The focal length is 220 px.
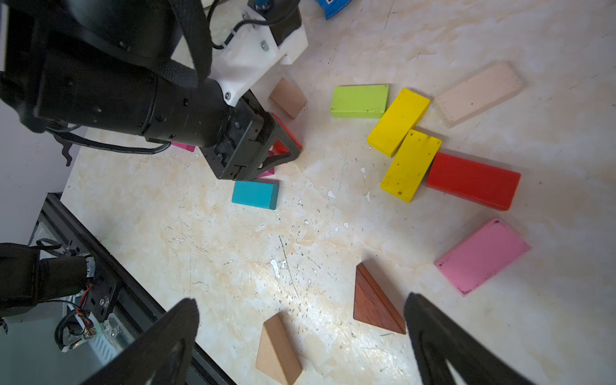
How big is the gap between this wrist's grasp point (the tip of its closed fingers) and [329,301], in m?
0.151

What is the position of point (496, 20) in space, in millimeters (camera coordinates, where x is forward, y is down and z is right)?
(211, -151, 193)

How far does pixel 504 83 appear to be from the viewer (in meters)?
0.188

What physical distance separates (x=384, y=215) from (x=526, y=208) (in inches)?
4.35

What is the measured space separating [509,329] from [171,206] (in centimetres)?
42.5

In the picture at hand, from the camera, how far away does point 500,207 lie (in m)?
0.176

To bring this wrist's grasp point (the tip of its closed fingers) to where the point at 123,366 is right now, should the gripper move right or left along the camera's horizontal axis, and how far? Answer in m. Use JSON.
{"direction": "left", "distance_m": 0.050}

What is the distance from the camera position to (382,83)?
24.7 centimetres

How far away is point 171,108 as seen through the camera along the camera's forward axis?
15.2 centimetres

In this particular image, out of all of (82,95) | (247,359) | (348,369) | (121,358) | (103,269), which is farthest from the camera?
(103,269)

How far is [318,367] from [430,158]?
0.732 ft

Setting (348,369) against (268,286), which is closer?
(348,369)

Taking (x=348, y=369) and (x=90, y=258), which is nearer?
(x=348, y=369)

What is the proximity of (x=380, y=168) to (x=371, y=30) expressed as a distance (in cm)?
16.4

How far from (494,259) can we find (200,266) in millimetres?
330

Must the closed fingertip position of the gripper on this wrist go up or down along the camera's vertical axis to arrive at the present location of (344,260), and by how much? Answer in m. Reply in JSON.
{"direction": "down", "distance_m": 0.024}

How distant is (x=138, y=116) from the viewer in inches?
5.56

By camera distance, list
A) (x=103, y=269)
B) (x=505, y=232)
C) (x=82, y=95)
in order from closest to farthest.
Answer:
(x=82, y=95)
(x=505, y=232)
(x=103, y=269)

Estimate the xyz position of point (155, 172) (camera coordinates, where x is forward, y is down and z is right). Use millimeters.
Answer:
(388, -21, -261)

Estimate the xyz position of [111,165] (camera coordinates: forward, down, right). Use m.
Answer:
(0.454, -0.038, -0.396)

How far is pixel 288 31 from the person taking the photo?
177mm

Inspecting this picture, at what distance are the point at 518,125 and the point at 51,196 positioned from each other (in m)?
0.896

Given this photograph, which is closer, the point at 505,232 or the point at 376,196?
the point at 505,232

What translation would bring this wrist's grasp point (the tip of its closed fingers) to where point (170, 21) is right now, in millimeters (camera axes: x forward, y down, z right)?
(14, -128, -66)

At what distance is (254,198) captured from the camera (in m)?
0.273

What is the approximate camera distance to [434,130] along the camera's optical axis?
8.52 inches

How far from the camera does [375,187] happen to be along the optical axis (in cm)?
23.0
